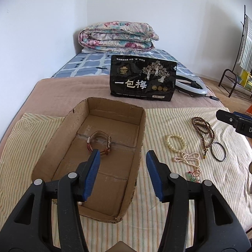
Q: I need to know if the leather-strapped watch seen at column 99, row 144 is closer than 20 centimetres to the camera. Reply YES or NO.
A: NO
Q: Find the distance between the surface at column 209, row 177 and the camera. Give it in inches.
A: 9.1 inches
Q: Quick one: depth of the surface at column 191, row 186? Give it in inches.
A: 2.7 inches
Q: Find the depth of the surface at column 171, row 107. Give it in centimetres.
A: 41.0 centimetres
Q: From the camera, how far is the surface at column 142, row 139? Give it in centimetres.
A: 22.7 centimetres
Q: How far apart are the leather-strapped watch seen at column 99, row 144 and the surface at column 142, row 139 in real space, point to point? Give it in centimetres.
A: 10.9 centimetres
